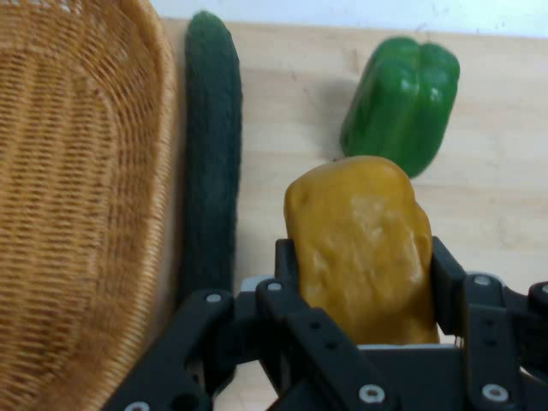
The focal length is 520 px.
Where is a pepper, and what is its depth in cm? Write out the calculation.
Pixel: (402, 104)
Opposite edges: (357, 88), (449, 119)
Apparent size = √((449 - 357)² + (119 - 88)²) = 97 px
Physical size ≈ 6.2 cm
Distance = focal length · physical size / apparent size = 520 · 6.2 / 97 = 33.2 cm
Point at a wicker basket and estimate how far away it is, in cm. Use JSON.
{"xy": [77, 188], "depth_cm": 34.3}
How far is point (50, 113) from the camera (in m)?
0.364
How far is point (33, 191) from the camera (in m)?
0.340
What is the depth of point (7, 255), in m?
0.322
